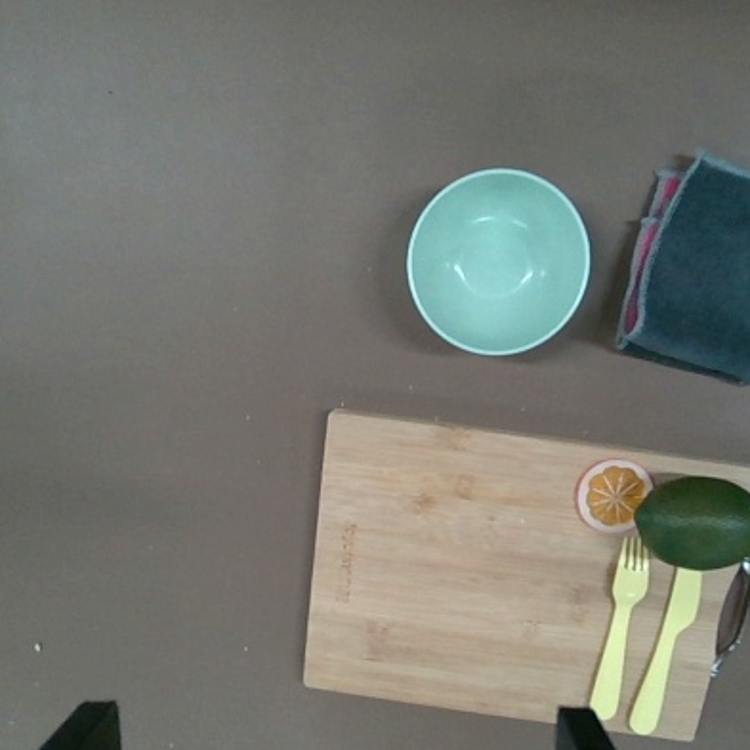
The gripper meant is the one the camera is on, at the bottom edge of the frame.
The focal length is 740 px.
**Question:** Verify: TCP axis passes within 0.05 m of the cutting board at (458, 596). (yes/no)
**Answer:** No.

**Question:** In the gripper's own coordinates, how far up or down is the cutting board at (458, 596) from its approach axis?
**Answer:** Move 0.102 m down.

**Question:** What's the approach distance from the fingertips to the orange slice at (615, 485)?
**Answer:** Looks like 0.391 m.

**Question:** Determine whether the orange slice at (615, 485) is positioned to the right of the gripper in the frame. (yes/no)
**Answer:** Yes.

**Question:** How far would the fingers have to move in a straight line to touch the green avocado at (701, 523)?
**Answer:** That's about 0.402 m.

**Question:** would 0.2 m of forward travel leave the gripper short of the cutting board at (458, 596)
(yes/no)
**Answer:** Yes.

